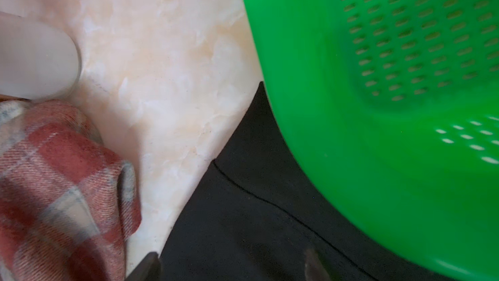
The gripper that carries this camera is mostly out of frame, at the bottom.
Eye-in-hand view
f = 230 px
Are the gripper and the black skirt at x=254, y=273 aligned to within 0.04 m?
Options: No | Yes
No
how far is the black skirt at x=254, y=273 in front of gripper along the direction its pointing
Options: 0.026 m | 0.089 m | 0.014 m | 0.048 m
0.048 m
